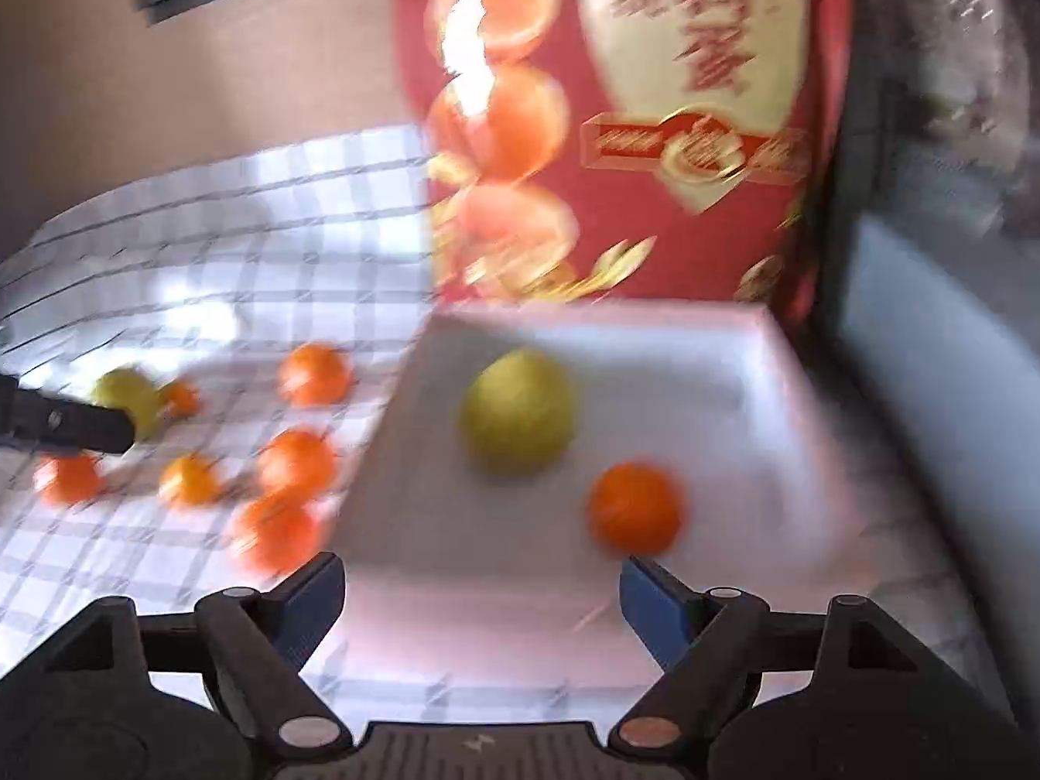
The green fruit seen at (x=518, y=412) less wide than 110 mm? yes
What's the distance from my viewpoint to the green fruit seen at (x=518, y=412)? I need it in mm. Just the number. 279
